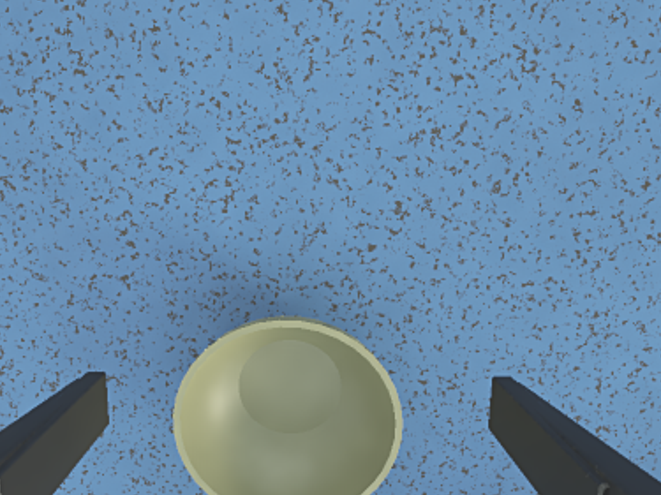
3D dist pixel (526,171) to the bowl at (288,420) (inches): 6.5
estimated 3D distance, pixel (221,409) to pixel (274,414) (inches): 1.1
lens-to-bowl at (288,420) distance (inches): 7.8
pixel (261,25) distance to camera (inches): 6.3
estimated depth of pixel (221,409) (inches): 7.4
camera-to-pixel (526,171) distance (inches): 7.2
